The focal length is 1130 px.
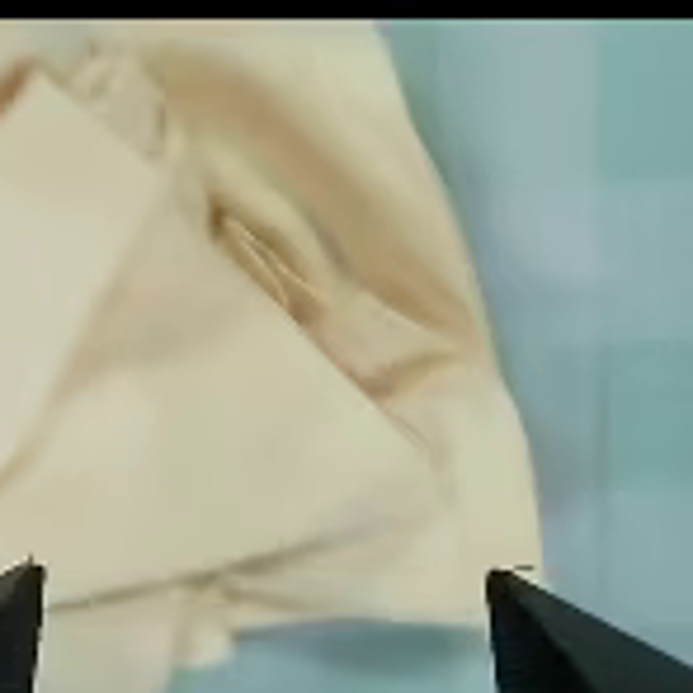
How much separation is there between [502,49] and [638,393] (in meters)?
0.098

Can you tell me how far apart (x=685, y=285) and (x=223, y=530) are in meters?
0.141

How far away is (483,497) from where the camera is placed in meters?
0.313

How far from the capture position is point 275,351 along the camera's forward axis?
305 millimetres

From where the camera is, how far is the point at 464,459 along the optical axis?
0.312m

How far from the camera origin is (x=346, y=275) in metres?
0.304

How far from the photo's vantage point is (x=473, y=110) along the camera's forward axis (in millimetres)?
300

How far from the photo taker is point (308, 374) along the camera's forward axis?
30.6 cm

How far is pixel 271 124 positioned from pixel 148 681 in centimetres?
15.7

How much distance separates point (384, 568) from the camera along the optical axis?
1.030ft

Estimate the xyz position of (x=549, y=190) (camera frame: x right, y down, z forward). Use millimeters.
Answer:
(53, -41, 304)

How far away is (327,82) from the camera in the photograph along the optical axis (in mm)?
291

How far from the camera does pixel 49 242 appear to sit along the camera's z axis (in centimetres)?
29.7

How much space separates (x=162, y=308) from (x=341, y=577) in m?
0.089

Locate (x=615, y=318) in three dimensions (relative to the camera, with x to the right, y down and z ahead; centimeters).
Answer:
(7.2, -0.7, 31.0)

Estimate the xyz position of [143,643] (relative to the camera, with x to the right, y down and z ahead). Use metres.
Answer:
(-0.057, 0.084, 0.312)

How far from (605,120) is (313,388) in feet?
0.338

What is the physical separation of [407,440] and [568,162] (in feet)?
0.277
